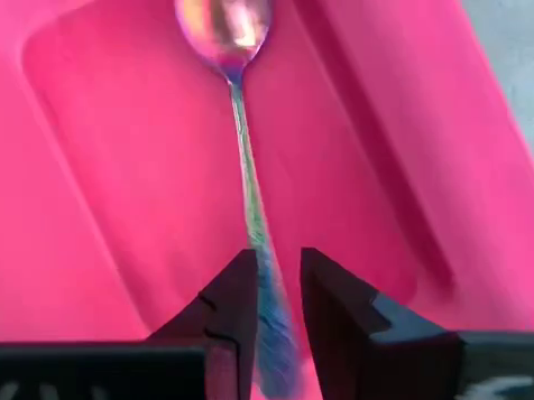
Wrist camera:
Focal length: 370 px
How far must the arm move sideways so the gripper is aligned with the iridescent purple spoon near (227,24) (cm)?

Left: 1.7 cm

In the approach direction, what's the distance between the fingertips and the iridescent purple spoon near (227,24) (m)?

0.049 m

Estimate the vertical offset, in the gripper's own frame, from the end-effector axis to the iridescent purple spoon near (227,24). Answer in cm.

Up: 7.0 cm

